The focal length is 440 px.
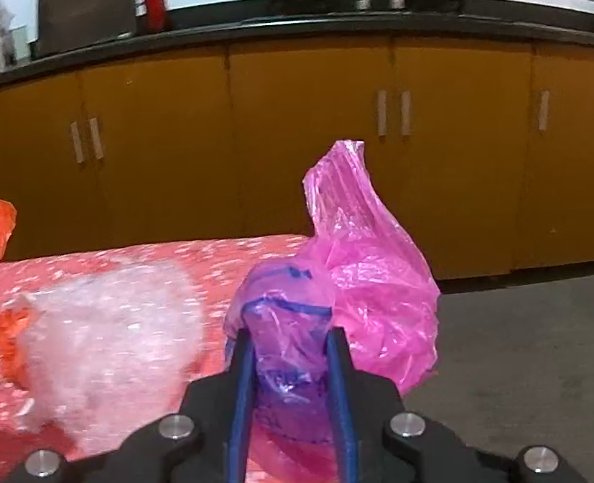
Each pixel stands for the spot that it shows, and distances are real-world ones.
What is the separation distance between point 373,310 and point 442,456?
0.076 metres

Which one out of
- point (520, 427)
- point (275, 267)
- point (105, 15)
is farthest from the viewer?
point (105, 15)

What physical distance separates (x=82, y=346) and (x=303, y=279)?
22.4 centimetres

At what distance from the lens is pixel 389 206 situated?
3.624 feet

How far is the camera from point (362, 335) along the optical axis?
13.4cm

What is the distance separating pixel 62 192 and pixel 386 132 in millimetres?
861

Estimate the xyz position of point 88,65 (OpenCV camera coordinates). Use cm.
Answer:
(-50.8, -42.8, 93.2)

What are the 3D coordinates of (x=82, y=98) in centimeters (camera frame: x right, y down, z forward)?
(-53.2, -35.4, 96.6)

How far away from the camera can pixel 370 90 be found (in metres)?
0.973

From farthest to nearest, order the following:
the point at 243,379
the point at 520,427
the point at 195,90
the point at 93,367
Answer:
the point at 195,90 → the point at 520,427 → the point at 93,367 → the point at 243,379

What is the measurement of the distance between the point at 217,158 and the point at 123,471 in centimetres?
102.2

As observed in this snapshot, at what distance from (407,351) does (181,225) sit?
104.4cm

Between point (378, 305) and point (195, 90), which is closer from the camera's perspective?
point (378, 305)

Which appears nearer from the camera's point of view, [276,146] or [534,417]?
[534,417]

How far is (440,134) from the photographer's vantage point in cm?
101.8

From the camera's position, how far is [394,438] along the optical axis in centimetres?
7.4

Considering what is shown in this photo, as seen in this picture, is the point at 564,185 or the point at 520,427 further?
the point at 564,185

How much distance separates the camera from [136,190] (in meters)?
1.078

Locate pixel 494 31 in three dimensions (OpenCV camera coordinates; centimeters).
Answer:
(47.3, -49.7, 89.2)

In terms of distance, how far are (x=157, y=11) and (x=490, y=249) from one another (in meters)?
1.304

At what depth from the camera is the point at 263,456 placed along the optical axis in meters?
0.126

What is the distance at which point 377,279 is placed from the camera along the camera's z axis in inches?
5.84

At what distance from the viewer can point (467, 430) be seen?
81.4 centimetres
